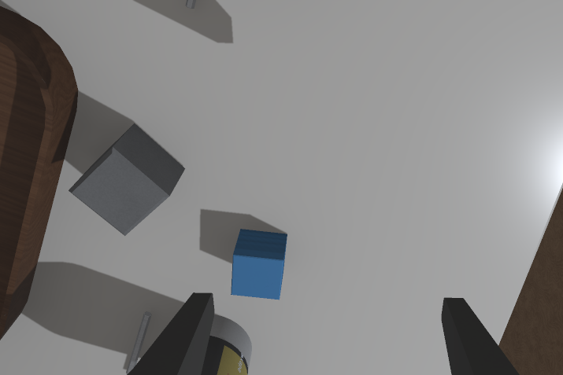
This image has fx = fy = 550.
| the block at (x=258, y=264) from gripper fingertips (inches) | 3 |
| jaw tips to pixel (x=15, y=34) forward along the gripper's pointing direction (inches) | 3 |
| the cube at (x=128, y=180) horizontal side vs hand | left |
| measured fingertip distance to pixel (x=379, y=290) (inches) | 5 |
| TCP line-up move for pixel (x=15, y=34) (inches) | 4 left / 2 up |
| the cube at (x=128, y=180) depth (from camera) (inches) | 8 |
